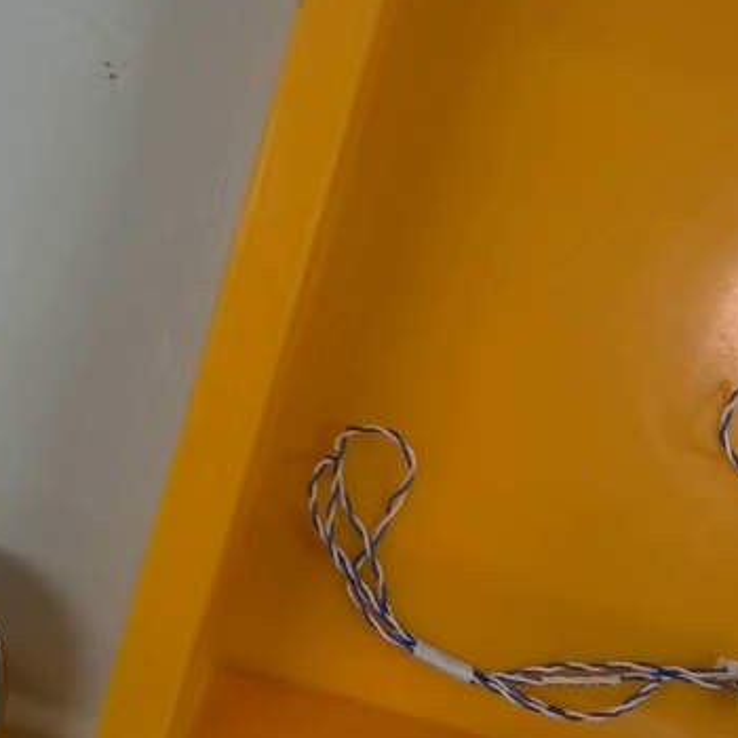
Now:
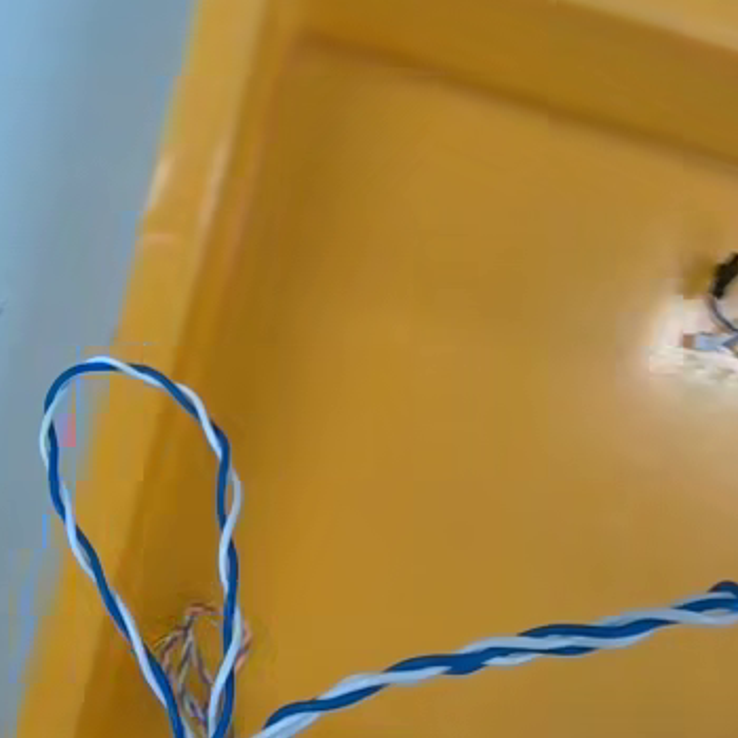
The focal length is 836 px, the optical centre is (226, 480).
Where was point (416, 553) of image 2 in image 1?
[620, 366]
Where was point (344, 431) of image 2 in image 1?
[536, 211]
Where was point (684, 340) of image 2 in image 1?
out of view
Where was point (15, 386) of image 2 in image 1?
[134, 162]
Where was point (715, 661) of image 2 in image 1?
out of view
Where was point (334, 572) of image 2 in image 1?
[518, 391]
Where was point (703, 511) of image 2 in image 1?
out of view
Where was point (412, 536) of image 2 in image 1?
[615, 345]
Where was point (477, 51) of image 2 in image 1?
out of view
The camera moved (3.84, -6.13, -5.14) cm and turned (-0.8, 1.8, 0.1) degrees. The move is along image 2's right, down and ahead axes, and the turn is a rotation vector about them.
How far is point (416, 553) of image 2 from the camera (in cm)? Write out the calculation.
In image 1: (620, 366)
Lens distortion: small
Corrected for the turn = (620, 366) rotated by (0.8, -1.8, -0.1) degrees = (589, 355)
Disparity in y = 355 - 553 = -198 px
Pixels from centre = 355 - 480 = -125 px
Depth = (focal length * move down - pixels from centre * move ahead) / disparity = (836 * (-6.13) - (-125) * (-5.14)) / (-198) = (-5124.68 - 642.5) / (-198) = -5767.18 / (-198) = 29.1 cm
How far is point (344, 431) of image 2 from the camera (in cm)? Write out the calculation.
In image 1: (536, 211)
Lens distortion: small
Corrected for the turn = (536, 211) rotated by (0.8, -1.8, -0.1) degrees = (507, 201)
Disparity in y = 201 - 431 = -230 px
Pixels from centre = 201 - 480 = -279 px
Depth = (focal length * move down - pixels from centre * move ahead) / disparity = (836 * (-6.13) - (-279) * (-5.14)) / (-230) = (-5124.68 - 1434.06) / (-230) = -6558.74 / (-230) = 28.5 cm
